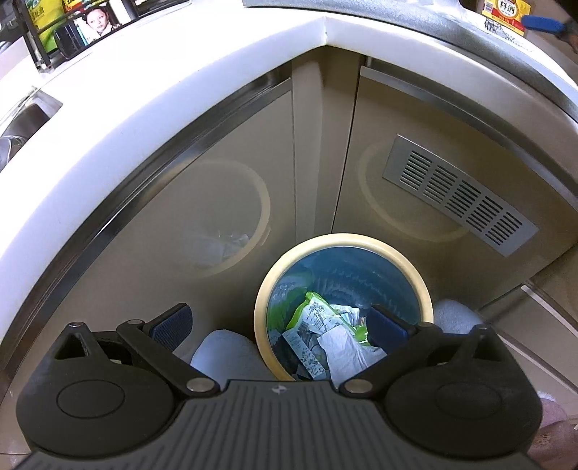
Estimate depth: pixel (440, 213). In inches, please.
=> Around 13.3 in
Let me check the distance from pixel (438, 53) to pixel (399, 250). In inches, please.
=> Around 13.8 in
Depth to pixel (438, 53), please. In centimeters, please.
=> Around 17.3 cm
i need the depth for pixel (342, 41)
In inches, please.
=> Around 9.0 in
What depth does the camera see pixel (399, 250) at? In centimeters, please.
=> Around 46.0 cm
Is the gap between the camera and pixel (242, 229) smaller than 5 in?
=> No
